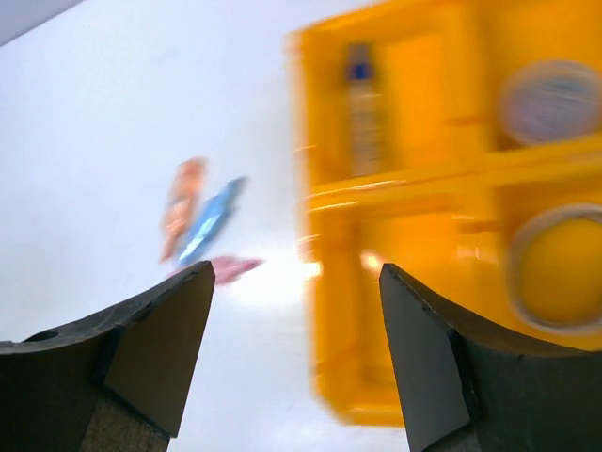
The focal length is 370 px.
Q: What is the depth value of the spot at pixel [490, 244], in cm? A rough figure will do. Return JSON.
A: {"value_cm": 23}
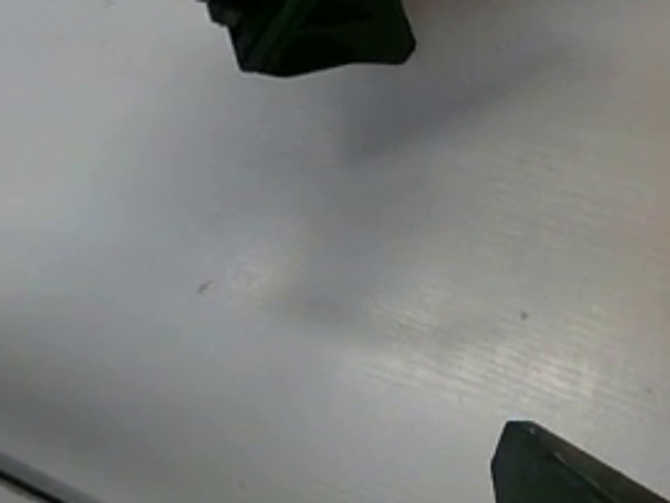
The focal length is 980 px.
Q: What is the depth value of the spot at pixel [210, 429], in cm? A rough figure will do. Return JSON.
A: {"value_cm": 42}
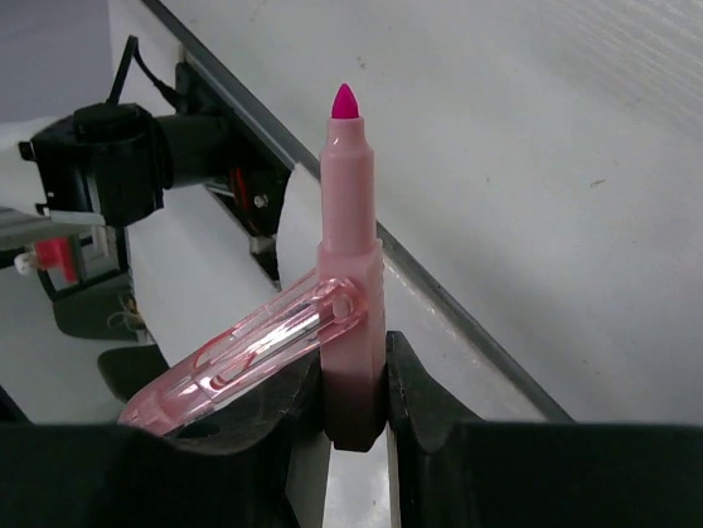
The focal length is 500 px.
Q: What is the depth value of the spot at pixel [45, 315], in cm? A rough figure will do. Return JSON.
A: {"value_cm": 280}
